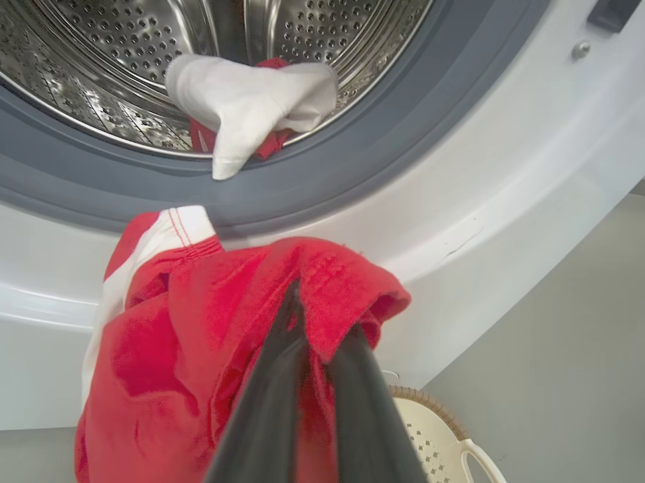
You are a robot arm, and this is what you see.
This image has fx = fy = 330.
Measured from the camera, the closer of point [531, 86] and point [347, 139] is point [531, 86].
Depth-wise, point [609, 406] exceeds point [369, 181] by 379mm.
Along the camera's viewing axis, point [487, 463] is 294mm out.
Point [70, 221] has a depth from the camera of 182mm.
